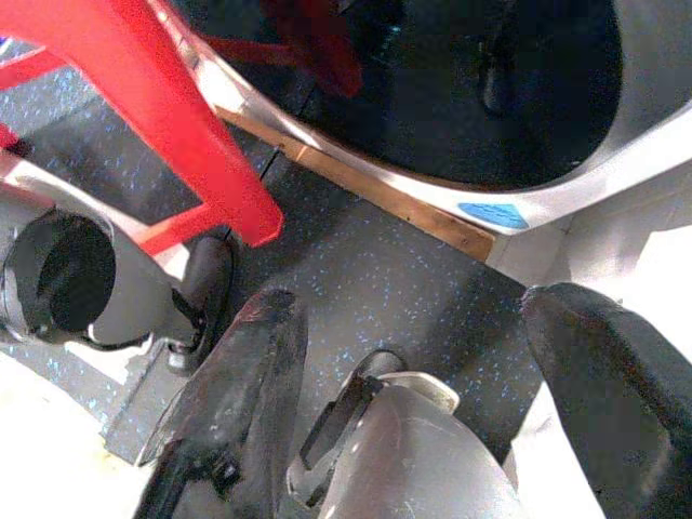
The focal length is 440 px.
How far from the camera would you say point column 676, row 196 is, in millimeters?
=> Approximately 530 mm.
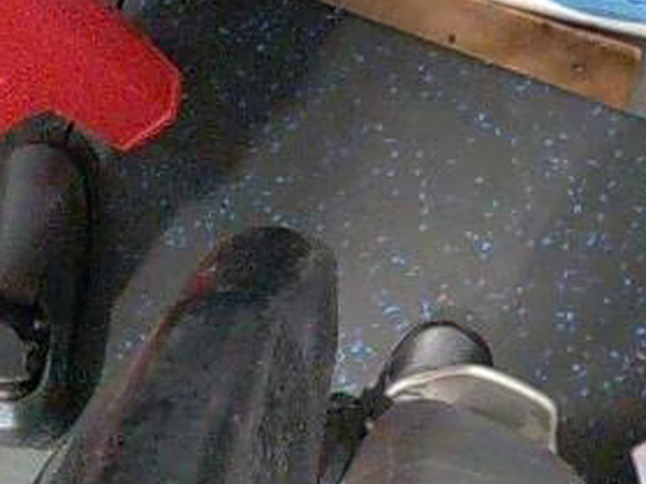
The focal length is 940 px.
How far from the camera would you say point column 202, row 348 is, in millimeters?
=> Approximately 71 mm.
